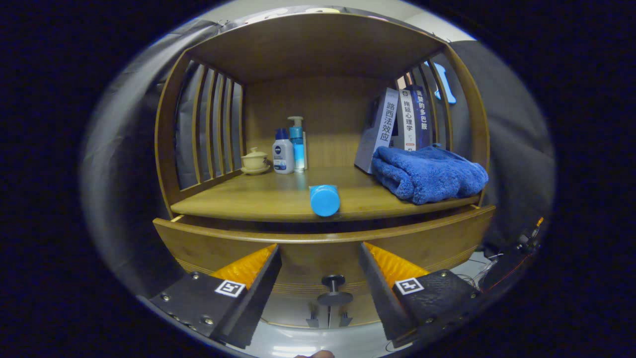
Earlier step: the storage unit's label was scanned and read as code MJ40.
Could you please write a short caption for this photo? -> A two-jawed gripper faces a wooden shelf unit holding books, bottles and folded fabric above an open drawer.
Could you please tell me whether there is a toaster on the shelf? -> No, there is no toaster on the shelf.
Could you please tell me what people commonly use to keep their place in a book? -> A bookmark
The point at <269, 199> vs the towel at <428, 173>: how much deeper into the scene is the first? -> approx. 0.066 metres
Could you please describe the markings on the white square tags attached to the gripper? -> Black-and-white blocky marker patterns
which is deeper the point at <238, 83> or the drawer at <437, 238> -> the point at <238, 83>
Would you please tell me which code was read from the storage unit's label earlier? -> MJ40
